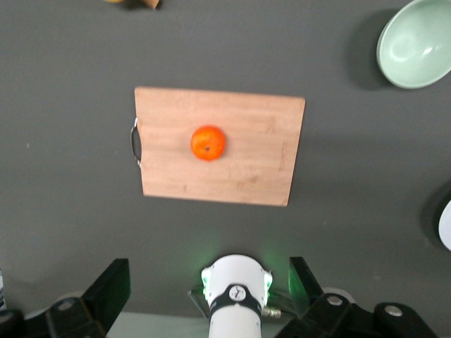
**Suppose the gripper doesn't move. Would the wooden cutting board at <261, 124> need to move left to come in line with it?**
Yes

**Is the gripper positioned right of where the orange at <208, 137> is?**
Yes

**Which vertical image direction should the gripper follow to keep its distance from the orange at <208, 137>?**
Down

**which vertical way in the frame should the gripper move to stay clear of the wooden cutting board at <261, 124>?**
Down

